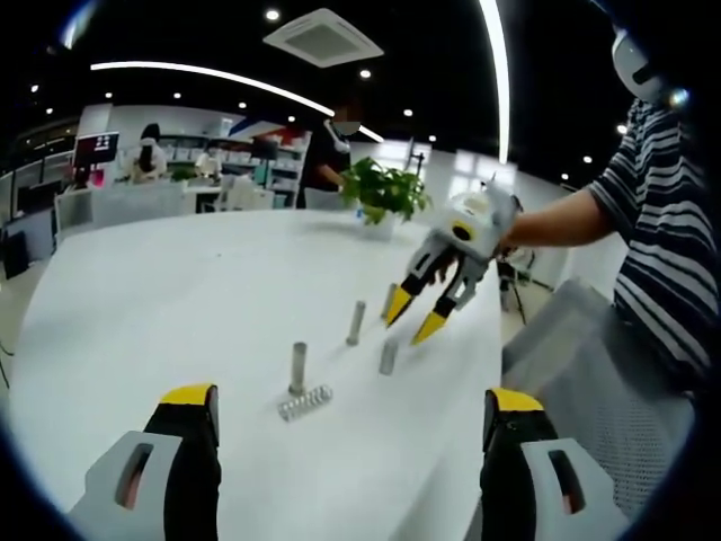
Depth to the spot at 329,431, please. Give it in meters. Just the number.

0.172

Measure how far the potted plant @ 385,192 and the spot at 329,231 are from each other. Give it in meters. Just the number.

0.276

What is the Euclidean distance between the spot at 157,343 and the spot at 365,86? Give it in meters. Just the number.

4.461

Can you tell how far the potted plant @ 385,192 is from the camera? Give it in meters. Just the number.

0.899

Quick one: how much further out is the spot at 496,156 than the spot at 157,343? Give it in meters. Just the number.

3.445

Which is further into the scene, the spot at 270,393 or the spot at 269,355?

spot at 269,355

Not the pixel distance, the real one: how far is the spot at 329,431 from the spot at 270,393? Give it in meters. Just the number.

0.066

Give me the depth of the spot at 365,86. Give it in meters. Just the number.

3.095

